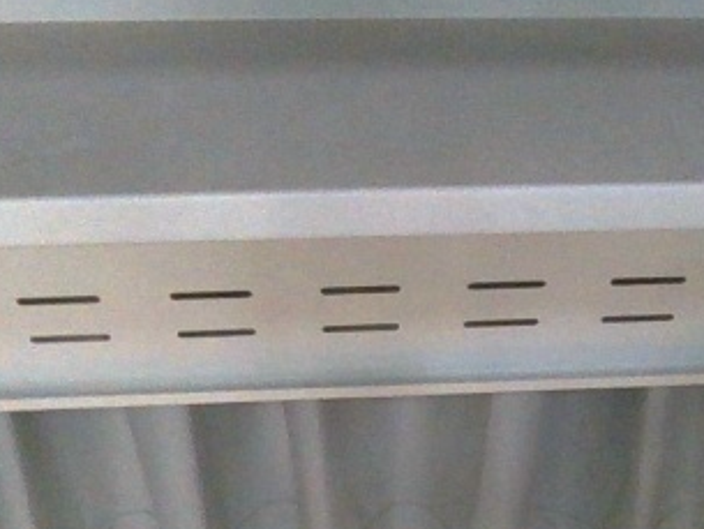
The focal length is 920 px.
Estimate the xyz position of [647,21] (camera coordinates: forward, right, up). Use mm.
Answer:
(531, 166, 134)

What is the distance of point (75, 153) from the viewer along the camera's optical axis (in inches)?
16.32

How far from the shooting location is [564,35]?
1.720 feet

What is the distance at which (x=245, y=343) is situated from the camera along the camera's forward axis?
51.2 centimetres

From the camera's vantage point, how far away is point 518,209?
395 millimetres

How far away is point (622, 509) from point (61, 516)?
0.459 metres

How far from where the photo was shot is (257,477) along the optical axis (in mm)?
743

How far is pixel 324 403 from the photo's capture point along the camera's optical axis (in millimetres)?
705

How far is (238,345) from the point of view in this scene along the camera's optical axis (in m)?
0.513

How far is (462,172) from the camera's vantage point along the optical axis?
0.406 m

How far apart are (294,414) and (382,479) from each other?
10.1 cm

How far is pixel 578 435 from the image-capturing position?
2.455ft

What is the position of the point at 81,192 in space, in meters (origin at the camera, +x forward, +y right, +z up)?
(0.381, -0.108, 0.028)

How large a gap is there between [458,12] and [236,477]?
1.315ft

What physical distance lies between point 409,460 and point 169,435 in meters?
0.195

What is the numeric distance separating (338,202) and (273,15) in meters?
0.171

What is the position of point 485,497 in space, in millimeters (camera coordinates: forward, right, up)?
(712, 106, -185)

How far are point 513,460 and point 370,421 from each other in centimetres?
11.9
